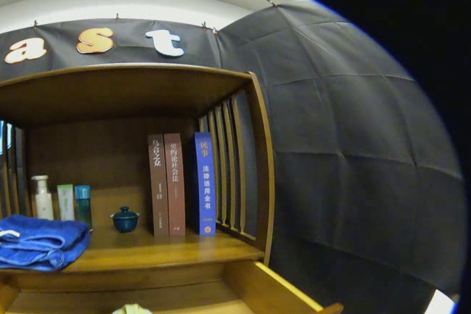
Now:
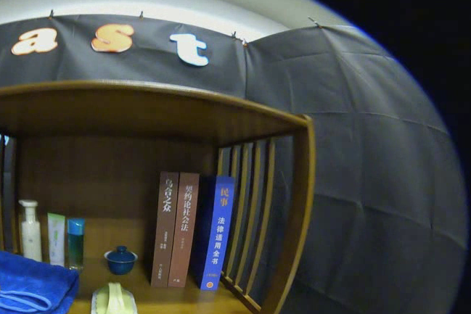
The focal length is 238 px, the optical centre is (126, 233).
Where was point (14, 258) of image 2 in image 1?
[30, 219]
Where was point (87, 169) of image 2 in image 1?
[87, 148]
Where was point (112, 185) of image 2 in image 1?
[110, 159]
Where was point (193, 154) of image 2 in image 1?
[176, 125]
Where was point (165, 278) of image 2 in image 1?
[166, 226]
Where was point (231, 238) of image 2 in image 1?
[219, 188]
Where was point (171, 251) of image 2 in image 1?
[167, 200]
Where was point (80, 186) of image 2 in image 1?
[83, 162]
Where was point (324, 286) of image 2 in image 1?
[325, 239]
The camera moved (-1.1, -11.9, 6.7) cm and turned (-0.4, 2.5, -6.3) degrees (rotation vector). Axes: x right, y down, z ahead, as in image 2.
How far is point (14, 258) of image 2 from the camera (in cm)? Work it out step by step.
In image 1: (30, 219)
Lens distortion: too large to triangulate
Depth by eye ≈ 41.6 cm
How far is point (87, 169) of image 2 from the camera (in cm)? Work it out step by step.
In image 1: (87, 148)
Lens distortion: too large to triangulate
Depth by eye ≈ 58.5 cm
